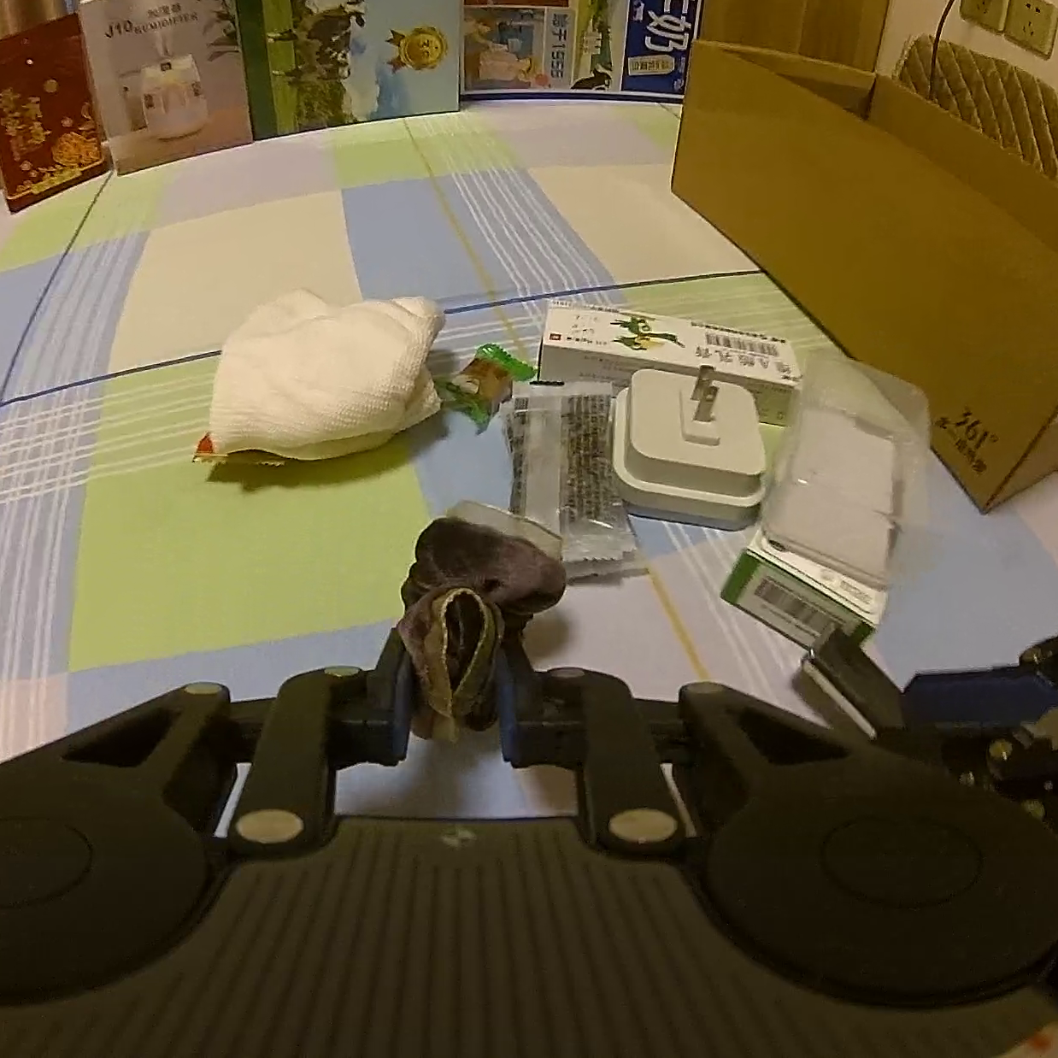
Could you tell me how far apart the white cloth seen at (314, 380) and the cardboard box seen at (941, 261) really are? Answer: 296 mm
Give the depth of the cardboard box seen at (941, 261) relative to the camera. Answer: 228 mm
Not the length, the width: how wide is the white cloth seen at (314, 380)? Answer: 87 mm
